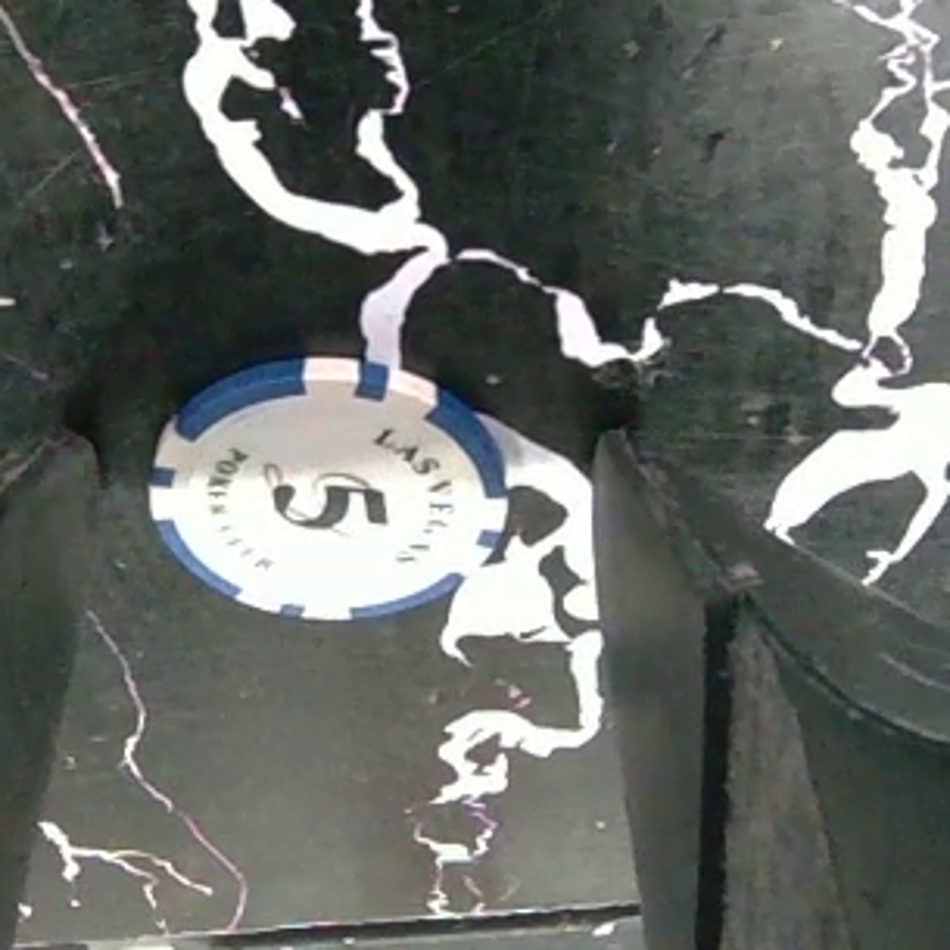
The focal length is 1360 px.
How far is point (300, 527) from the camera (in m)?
0.153
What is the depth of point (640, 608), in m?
0.115
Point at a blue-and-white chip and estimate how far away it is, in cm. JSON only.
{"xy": [325, 484], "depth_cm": 14.9}
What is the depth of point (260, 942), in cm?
22.8
